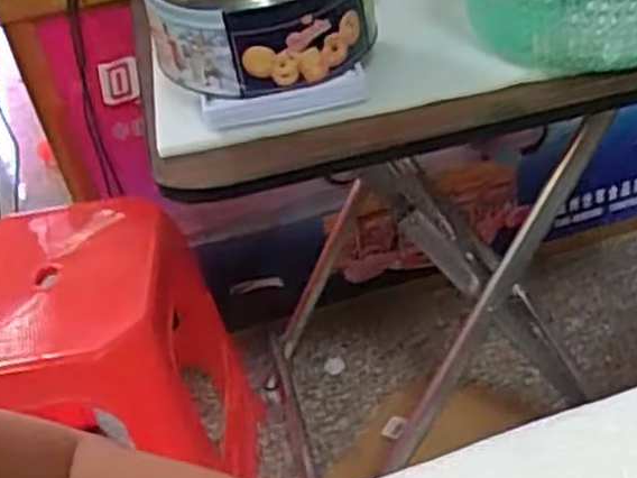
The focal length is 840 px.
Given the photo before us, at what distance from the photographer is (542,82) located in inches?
27.42

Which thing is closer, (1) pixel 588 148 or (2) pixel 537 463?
(2) pixel 537 463

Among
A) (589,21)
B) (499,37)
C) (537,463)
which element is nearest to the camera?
(537,463)

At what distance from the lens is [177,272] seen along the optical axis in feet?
4.291

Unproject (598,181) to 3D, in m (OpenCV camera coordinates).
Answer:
(0.526, -0.109, 1.550)

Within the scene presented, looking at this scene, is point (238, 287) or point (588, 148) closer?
point (588, 148)

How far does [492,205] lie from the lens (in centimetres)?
145.9

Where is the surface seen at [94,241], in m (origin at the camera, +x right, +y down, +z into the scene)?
(-0.287, 0.004, 1.097)

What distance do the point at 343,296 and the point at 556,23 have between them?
0.950m

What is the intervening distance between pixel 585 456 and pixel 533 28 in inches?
17.37

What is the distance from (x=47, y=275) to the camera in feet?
3.371

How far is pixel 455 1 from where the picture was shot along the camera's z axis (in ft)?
2.486

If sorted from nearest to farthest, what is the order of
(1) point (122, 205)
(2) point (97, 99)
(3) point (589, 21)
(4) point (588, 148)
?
(3) point (589, 21) → (4) point (588, 148) → (1) point (122, 205) → (2) point (97, 99)

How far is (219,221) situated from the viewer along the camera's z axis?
1.339 m

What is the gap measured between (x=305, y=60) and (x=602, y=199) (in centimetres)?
106.0

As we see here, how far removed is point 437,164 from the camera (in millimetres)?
1360

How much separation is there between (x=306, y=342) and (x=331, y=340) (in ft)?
0.154

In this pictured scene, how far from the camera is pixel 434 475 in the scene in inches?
13.46

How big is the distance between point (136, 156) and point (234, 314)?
1.181ft

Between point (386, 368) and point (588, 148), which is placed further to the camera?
point (386, 368)

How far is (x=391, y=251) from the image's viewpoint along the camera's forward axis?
1.506 meters

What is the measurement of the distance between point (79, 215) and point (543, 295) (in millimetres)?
876

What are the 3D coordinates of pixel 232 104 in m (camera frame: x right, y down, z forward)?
(-0.068, -0.107, 0.684)
